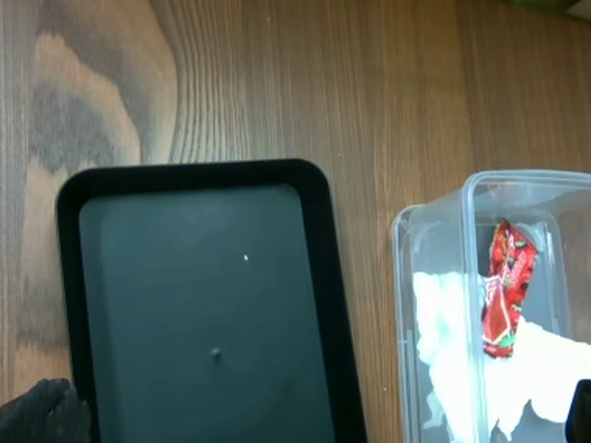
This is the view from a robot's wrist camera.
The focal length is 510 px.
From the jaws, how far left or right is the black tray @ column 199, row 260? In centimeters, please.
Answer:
left 9.5
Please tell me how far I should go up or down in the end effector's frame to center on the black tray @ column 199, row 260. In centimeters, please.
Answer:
down 11.7
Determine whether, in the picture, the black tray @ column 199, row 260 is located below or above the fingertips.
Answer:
above
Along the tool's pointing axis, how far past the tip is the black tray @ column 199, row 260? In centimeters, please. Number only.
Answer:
25.8
